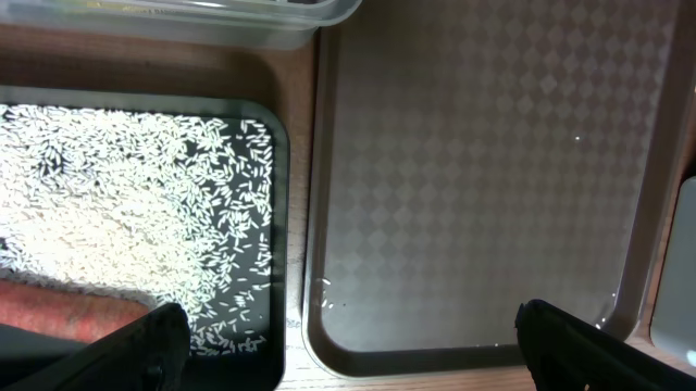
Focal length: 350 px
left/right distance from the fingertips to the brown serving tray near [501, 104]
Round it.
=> Roughly 4 in right.
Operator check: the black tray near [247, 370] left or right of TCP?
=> For the black tray near [247, 370], it's left.
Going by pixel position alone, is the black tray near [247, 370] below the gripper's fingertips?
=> Yes.
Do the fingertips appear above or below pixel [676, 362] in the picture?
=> In the picture, the fingertips are above pixel [676, 362].
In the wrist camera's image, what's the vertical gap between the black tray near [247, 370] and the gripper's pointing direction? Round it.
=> Moving 6 in down aligns it.
